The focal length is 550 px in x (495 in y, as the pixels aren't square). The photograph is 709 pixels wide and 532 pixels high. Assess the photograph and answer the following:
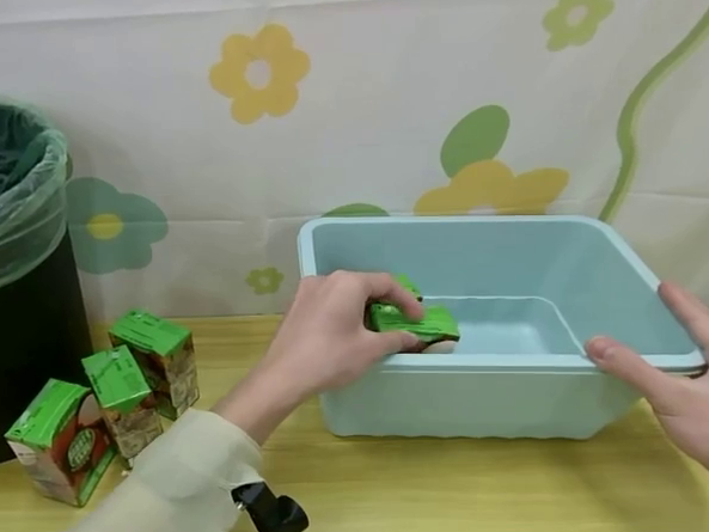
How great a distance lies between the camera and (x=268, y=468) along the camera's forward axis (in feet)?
1.547

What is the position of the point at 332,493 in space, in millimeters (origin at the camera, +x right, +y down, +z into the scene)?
(-16, 215, 459)

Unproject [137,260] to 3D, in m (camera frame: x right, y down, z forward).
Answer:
(-0.232, -0.010, 0.576)

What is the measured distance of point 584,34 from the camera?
0.499m

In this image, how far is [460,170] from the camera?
56.7 centimetres

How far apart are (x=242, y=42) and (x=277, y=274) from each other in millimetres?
268

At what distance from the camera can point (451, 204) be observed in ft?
1.946

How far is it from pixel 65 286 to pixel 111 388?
0.106 meters

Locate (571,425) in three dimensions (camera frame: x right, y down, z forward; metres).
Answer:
(0.188, 0.157, 0.528)

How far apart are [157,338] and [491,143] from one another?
1.159 feet

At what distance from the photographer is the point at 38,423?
355 millimetres

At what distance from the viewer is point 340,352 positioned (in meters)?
0.348

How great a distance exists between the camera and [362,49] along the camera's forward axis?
1.539 ft

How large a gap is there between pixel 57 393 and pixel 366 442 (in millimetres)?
282

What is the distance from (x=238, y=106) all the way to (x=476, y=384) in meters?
0.319

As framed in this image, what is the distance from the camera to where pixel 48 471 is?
37.9 cm

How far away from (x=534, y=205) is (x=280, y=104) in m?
0.282

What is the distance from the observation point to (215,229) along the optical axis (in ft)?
1.855
